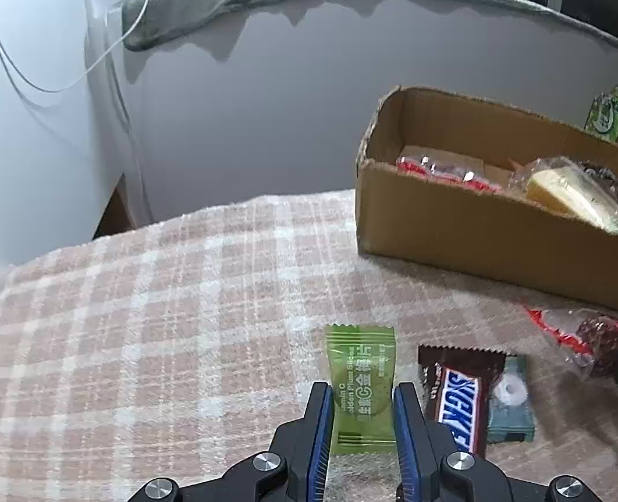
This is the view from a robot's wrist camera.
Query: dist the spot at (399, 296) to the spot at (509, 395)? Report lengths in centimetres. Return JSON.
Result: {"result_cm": 8.3}
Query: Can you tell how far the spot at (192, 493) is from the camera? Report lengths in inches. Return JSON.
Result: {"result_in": 2.7}
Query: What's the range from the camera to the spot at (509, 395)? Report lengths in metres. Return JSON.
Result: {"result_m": 0.139}
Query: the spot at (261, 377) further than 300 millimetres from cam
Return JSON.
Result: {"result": false}
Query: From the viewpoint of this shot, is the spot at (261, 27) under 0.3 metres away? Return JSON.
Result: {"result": false}
